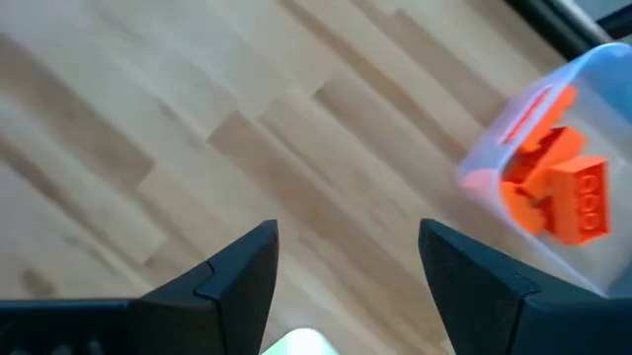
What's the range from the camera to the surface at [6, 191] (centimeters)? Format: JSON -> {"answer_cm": 27.6}
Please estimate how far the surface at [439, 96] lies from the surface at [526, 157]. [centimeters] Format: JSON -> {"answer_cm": 9.4}
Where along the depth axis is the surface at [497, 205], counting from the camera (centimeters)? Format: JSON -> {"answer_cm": 23.1}
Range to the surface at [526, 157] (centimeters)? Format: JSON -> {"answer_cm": 28.3}
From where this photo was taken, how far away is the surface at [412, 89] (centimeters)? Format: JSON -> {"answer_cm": 29.1}
